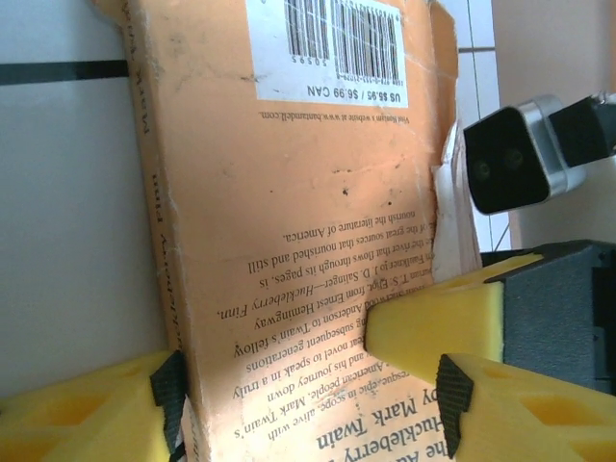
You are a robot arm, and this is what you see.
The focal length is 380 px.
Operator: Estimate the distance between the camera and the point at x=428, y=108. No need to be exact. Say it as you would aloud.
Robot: thirteen centimetres
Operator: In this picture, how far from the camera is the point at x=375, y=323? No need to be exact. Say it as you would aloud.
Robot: twelve centimetres
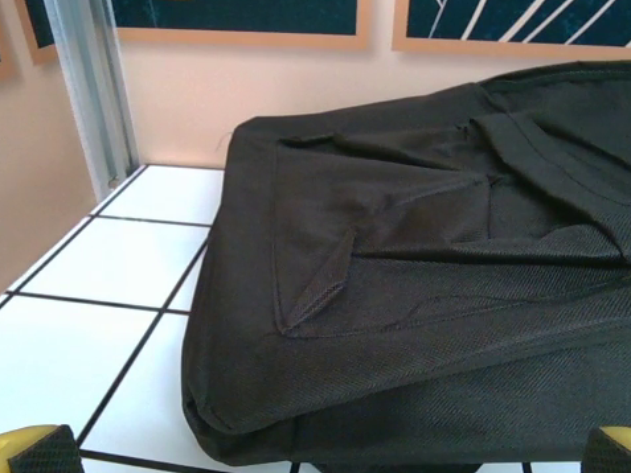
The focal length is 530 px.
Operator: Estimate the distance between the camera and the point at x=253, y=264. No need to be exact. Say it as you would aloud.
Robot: twenty-six centimetres
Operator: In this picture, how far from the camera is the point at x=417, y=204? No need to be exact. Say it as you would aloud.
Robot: twenty-six centimetres
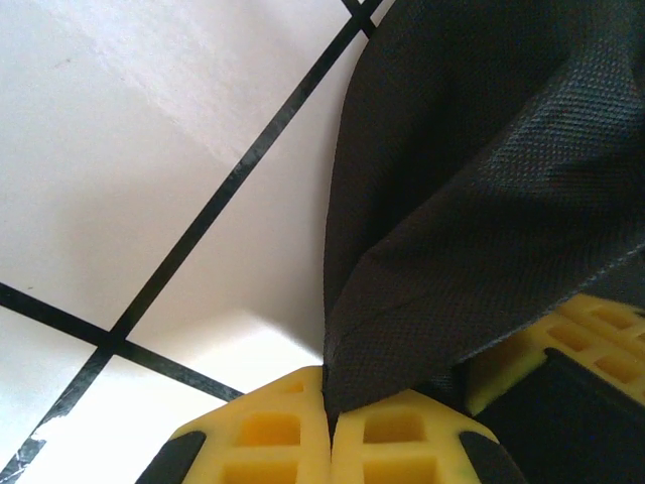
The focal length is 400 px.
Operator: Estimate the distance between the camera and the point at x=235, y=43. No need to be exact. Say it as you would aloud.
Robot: nine centimetres
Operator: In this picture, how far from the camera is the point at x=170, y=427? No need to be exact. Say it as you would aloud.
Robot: ten centimetres
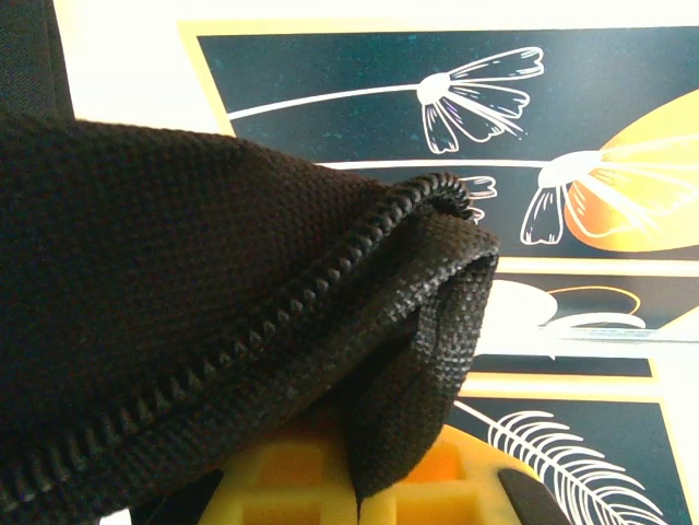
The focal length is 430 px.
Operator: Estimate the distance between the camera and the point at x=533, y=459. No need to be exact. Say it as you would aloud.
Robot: seventy centimetres
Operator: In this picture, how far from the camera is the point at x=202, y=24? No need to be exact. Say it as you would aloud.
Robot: twenty-eight centimetres
